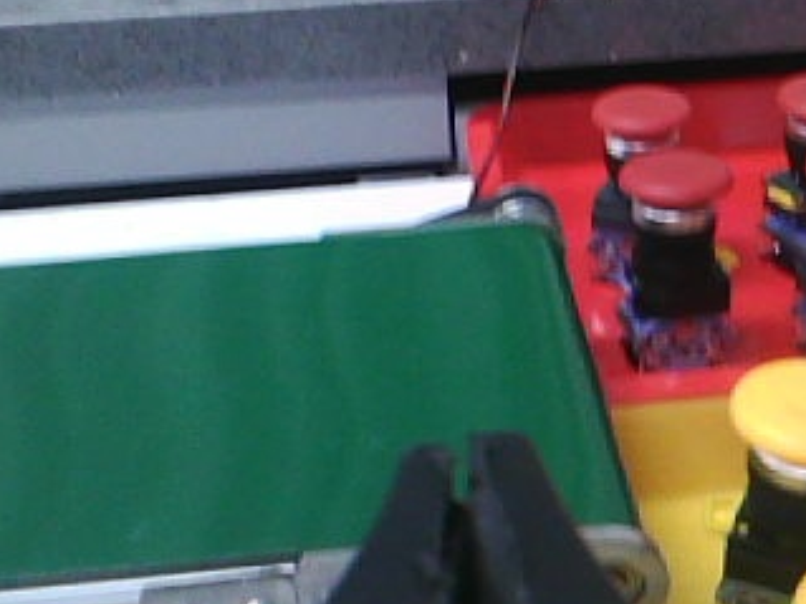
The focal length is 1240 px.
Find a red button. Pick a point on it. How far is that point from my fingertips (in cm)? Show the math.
Where the fingertips would meet: at (486, 540), depth ≈ 11.7 cm
Red button: at (678, 178), depth ≈ 41.5 cm
Forward = object depth − fingertip depth = 41.5 − 11.7 = 29.8 cm
Right of the fingertips ≈ 7.2 cm
Down from the fingertips ≈ -3.9 cm
Straight-line distance = √(forward² + right² + down²) = √(29.8² + 7.2² + (-3.9)²) = 30.9 cm
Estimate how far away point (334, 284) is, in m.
0.380
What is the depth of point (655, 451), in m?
0.383
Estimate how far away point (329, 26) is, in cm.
55.8
